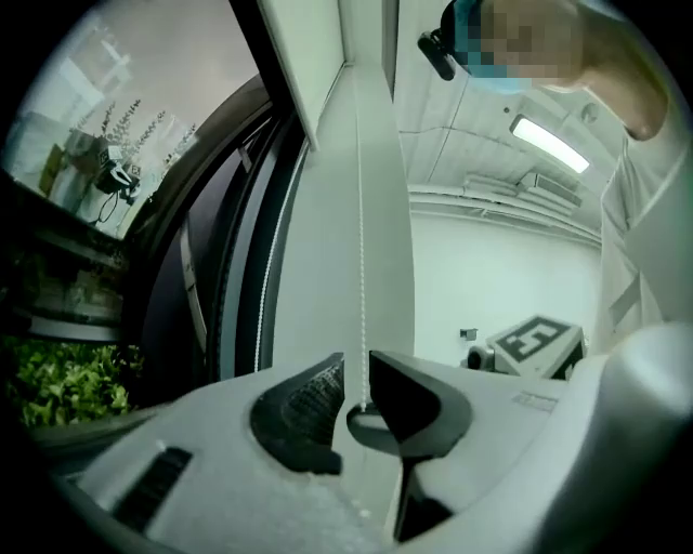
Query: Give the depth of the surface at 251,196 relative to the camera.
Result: About 22.5 centimetres.
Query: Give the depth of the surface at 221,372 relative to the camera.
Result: About 16.7 centimetres.
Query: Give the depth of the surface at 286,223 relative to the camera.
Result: About 28.3 centimetres.
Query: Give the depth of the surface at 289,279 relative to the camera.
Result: About 27.3 centimetres.
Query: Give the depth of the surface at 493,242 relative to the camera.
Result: About 172.5 centimetres.
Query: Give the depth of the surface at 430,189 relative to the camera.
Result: About 144.4 centimetres.
